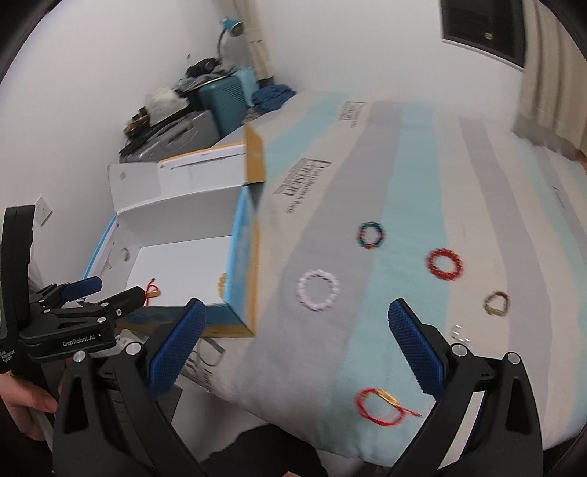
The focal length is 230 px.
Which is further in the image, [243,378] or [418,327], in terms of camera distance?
[243,378]

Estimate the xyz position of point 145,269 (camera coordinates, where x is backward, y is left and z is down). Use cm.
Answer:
(-43.2, 35.6, 7.0)

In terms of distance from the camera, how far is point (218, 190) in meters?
0.39

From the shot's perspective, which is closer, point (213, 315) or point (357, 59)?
point (213, 315)

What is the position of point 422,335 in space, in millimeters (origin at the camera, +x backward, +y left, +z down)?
(-75, -49, 38)

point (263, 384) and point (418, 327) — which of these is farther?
point (263, 384)

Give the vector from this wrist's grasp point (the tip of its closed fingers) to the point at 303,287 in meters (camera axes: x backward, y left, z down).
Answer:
(-0.241, -0.005, 0.043)

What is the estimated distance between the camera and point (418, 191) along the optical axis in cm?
51.9

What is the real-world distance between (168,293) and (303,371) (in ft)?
0.96

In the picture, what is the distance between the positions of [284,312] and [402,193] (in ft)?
1.32

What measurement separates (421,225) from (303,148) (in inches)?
18.81

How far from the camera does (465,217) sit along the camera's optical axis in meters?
0.44

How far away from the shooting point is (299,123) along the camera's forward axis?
2.939 ft

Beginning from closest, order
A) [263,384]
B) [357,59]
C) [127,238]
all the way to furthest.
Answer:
[263,384] < [127,238] < [357,59]

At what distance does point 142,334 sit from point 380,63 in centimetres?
140.0

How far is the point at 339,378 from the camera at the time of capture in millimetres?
268

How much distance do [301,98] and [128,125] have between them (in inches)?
35.25

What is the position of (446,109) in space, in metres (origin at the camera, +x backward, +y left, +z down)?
(-0.857, -0.774, -0.686)

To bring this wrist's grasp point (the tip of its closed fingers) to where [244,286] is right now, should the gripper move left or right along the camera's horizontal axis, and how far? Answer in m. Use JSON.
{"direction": "left", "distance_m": 0.079}

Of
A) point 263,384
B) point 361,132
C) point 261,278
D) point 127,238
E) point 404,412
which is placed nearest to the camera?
point 404,412

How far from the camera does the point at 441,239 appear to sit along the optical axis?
402 millimetres

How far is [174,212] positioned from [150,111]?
0.68 meters

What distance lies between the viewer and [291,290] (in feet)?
1.21

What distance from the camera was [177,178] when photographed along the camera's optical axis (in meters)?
0.60

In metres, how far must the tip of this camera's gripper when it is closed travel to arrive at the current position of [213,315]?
0.18

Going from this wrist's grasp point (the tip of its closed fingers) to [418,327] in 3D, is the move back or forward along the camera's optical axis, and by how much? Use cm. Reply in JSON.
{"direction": "back", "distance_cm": 4.9}

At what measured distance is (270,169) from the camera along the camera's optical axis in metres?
0.66
